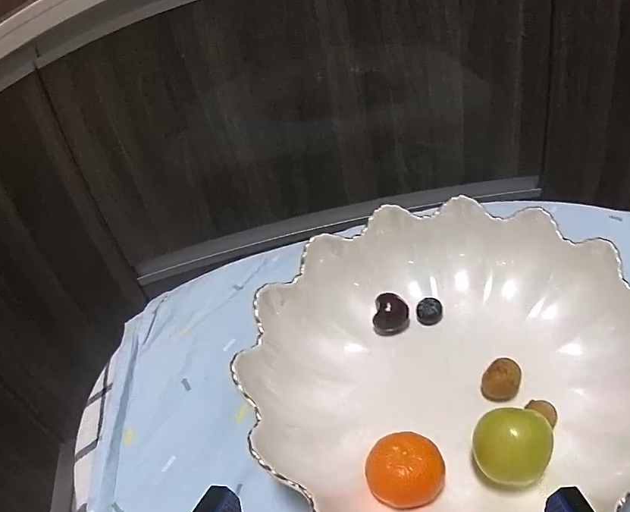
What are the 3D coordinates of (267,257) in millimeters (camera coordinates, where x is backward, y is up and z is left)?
(-476, -1, 49)

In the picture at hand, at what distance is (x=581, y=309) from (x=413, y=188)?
0.33 meters

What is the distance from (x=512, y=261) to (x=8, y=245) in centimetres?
64.0

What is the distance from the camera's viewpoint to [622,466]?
7.96 inches

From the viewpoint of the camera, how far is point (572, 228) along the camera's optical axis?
0.42 m

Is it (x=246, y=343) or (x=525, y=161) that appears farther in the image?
(x=525, y=161)

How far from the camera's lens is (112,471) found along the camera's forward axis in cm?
30.7

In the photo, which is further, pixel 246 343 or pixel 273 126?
pixel 273 126

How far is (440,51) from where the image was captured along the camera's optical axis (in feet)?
1.64

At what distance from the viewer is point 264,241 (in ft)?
2.03

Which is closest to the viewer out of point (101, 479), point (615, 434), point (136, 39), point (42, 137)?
point (615, 434)

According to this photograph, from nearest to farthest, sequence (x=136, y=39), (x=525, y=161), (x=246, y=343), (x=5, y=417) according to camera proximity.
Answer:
(x=246, y=343) < (x=136, y=39) < (x=525, y=161) < (x=5, y=417)

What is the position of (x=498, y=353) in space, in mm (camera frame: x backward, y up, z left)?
(-320, -70, -135)

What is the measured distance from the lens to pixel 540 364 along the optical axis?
30.4cm

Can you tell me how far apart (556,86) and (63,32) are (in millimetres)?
591

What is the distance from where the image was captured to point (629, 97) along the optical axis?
0.53 m

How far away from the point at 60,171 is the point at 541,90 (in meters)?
0.61

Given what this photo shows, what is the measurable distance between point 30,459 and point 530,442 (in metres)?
0.90

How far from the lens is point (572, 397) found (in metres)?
0.28

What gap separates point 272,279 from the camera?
44.7cm

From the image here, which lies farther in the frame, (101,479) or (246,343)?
(246,343)

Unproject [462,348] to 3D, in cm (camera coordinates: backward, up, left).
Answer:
(-33.2, -6.8, -11.0)

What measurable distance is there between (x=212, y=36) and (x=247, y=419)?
39.6 centimetres
